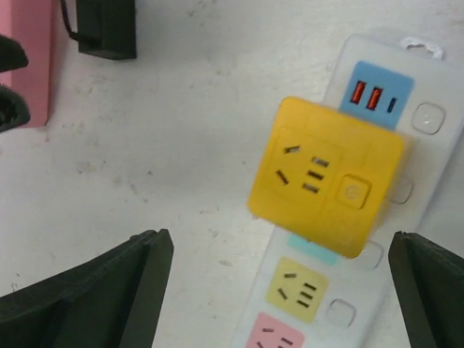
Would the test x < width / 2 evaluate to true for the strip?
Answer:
No
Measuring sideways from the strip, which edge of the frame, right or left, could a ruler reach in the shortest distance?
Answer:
Right
